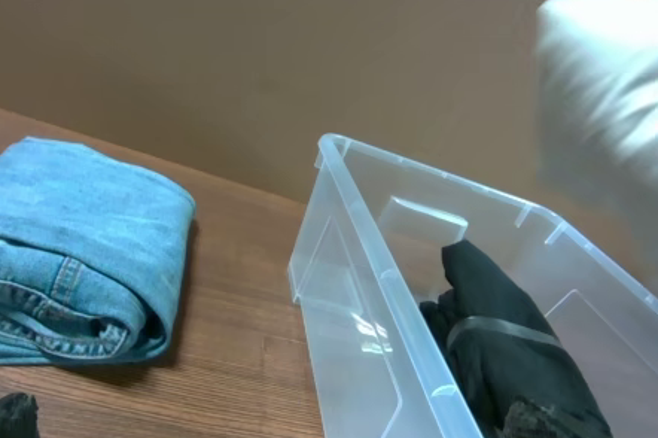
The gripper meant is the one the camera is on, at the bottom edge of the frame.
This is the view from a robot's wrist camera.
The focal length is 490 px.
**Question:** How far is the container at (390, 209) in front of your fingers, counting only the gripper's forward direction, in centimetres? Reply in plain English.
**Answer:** To be level with the container at (390, 209), the gripper must still advance 37.6 centimetres.

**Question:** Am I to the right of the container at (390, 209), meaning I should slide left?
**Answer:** nope

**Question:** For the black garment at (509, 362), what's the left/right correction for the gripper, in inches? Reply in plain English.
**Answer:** Lining my fingers up with the black garment at (509, 362) takes a sideways move of 5.7 inches to the right.

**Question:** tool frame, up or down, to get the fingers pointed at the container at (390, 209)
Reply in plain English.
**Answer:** For pointing at the container at (390, 209), the required vertical shift in the gripper's own frame is down.

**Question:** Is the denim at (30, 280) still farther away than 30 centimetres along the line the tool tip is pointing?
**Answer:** nope

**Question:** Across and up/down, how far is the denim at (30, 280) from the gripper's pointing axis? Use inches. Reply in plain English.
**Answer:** The sideways and vertical offset from the gripper's axis to the denim at (30, 280) is 5.7 inches to the left and 2.7 inches down.

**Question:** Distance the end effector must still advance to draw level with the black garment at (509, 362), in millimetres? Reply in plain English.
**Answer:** Counting only the direction the gripper points, the black garment at (509, 362) is ahead of the jaw tips by 164 millimetres.

